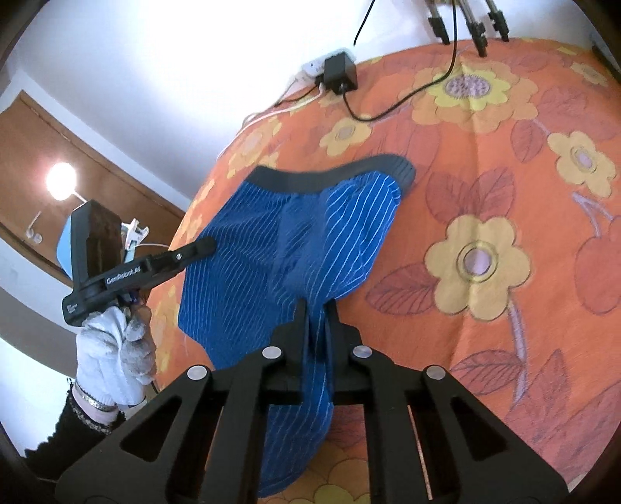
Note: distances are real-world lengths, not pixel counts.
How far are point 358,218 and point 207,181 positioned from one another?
0.52 meters

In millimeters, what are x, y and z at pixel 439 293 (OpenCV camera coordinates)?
(73, 28, 120)

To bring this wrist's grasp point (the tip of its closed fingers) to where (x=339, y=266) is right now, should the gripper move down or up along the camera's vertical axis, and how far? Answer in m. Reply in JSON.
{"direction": "up", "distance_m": 0.025}

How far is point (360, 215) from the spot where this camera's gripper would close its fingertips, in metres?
0.06

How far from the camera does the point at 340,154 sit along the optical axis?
9.38 inches

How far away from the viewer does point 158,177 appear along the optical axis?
1408 mm

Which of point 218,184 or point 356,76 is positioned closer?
point 356,76

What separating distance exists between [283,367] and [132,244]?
81.8 centimetres

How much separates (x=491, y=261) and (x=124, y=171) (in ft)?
6.08

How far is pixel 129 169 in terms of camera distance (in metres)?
1.24

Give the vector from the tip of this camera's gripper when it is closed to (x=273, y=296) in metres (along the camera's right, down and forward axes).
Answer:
(-0.027, -0.002, 0.029)

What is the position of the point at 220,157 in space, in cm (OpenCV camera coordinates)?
(-25.0, -23.9, 59.0)

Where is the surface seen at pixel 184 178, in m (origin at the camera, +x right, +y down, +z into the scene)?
(-0.773, -0.402, 1.277)

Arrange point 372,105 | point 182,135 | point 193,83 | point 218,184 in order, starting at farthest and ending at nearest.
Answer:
1. point 182,135
2. point 193,83
3. point 218,184
4. point 372,105

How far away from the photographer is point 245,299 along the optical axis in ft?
0.57

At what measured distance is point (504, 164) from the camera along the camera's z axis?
0.399 ft

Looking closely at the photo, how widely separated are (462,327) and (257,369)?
0.10 metres

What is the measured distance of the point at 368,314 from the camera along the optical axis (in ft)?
0.47

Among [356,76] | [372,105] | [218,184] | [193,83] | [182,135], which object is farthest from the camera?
[182,135]

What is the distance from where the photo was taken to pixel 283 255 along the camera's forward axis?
6.70 inches

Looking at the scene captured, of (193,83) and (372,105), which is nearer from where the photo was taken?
(372,105)

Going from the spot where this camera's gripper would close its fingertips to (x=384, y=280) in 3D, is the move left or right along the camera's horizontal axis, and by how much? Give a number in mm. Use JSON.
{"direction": "right", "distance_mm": 45}

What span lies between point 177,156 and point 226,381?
1239mm

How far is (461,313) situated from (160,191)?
71.70 inches

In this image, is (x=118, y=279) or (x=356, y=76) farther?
(x=356, y=76)

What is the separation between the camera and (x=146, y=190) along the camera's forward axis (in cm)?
135.2

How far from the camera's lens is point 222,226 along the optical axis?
0.734 ft
